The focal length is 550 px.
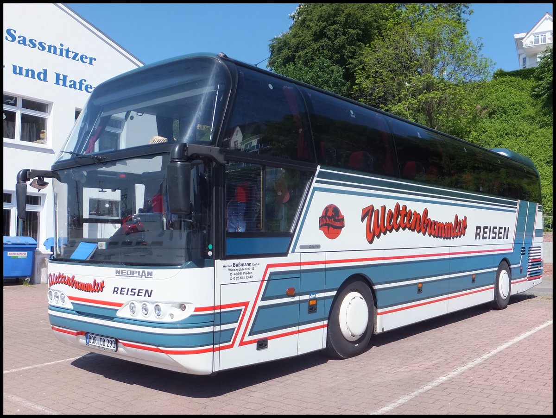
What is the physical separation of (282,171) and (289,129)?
1.97 feet

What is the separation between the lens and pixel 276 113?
22.4 ft

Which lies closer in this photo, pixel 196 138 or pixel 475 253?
pixel 196 138

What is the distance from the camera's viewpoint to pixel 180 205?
206 inches

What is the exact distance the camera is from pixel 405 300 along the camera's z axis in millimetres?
9180

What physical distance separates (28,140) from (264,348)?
590 inches

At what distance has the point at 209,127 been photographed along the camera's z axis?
5926 mm

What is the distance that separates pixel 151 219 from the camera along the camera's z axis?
5.91m

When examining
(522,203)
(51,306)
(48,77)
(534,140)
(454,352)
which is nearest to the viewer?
(51,306)

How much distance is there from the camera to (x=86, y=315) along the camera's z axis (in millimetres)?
6383

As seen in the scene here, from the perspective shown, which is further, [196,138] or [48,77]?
[48,77]

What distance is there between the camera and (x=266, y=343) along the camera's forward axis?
6.41 m

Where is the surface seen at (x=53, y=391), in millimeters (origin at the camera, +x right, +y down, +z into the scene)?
(-2526, 2063, 6215)

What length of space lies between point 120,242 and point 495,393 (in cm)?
456

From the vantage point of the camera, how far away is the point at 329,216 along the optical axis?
7535mm

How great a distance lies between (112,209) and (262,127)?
198 cm

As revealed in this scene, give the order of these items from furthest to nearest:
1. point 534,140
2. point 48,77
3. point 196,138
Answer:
point 534,140
point 48,77
point 196,138

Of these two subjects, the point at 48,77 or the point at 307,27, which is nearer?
the point at 48,77

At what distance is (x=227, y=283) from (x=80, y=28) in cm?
1698

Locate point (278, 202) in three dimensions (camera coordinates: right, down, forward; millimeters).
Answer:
(3, -84, 6676)

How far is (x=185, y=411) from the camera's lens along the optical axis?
555cm

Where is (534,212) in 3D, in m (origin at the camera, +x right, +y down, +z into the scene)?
(7.21, 0.10, 15.46)

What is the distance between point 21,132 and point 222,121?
570 inches
